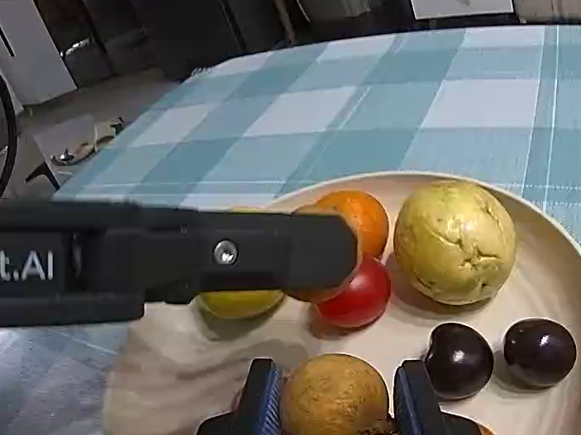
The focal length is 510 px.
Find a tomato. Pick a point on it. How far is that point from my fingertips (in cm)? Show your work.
Where the fingertips would meet: at (340, 395), depth ≈ 12.9 cm
Tomato: at (364, 295), depth ≈ 20.0 cm
Forward = object depth − fingertip depth = 20.0 − 12.9 = 7.1 cm
Right of the fingertips ≈ 1.0 cm
Down from the fingertips ≈ -2.0 cm
Distance = √(forward² + right² + down²) = √(7.1² + 1.0² + (-2.0)²) = 7.4 cm
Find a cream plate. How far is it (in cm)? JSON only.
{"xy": [181, 370], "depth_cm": 21.9}
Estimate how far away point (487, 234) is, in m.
0.178
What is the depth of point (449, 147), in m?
0.304
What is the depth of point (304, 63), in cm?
49.3
